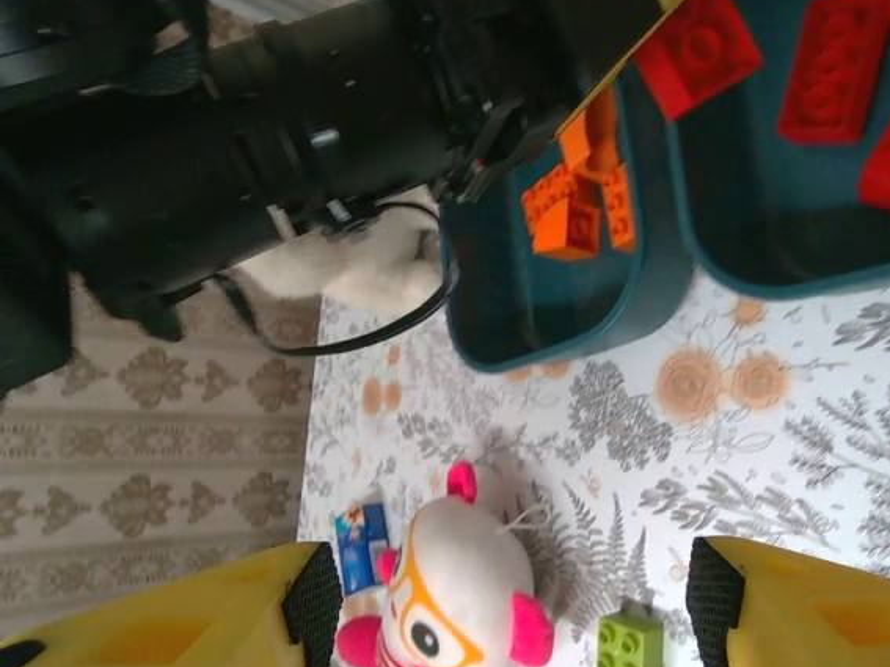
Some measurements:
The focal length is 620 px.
The side of the image the red lego near x=845, y=27 must move toward to reach the lime green brick near x=630, y=641 is the left.
Gripper direction (vertical, image) to get away from the pink doll: up.
To line the pink doll up with the gripper, the robot's other arm would have to move it in this image to the right.
Sliding the red lego near x=845, y=27 over to the pink doll would move it in the image in this vertical direction: down.
The way the red lego near x=845, y=27 must go, vertically in the frame, to land at the lime green brick near x=630, y=641 is down.
